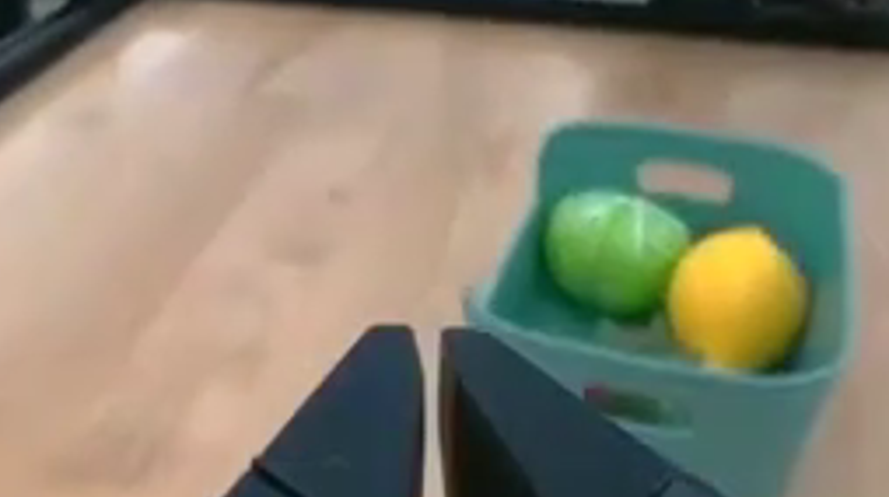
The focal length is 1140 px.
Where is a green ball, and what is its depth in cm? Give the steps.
Location: (614, 246)
Edges: (551, 219), (670, 279)
Apparent size = √((670 - 551)² + (279 - 219)²) = 133 px
True size ≈ 4.6 cm
Depth = focal length · true size / apparent size = 1140 · 4.6 / 133 = 39.4 cm
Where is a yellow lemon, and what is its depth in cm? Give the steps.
Location: (736, 299)
Edges: (687, 253), (786, 352)
Apparent size = √((786 - 687)² + (352 - 253)²) = 140 px
True size ≈ 4.4 cm
Depth = focal length · true size / apparent size = 1140 · 4.4 / 140 = 35.8 cm
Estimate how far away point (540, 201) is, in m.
0.42
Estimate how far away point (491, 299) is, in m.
0.37
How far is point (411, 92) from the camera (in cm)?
62.3
